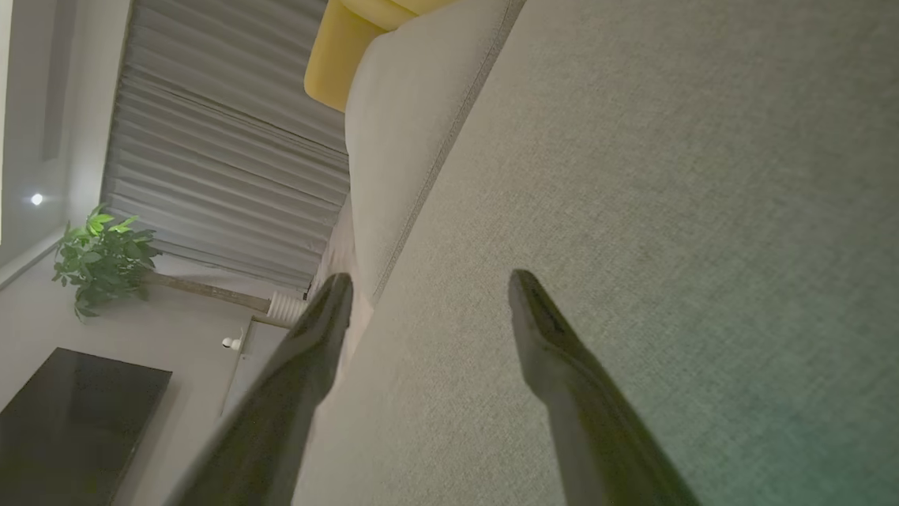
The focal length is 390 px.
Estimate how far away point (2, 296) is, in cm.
260.6
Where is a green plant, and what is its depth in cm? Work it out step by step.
Position in the image: (103, 263)
Edge pixels: (88, 316), (117, 223)
Size in the image = sqrt((117 - 88)**2 + (316 - 223)**2) = 97 px
Actual size ~ 74.0 cm
Distance from the camera = focal length * actual size / size in the image = 390 * 74.0 / 97 = 297.5 cm
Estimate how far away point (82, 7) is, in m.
2.805
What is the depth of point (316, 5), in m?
3.133
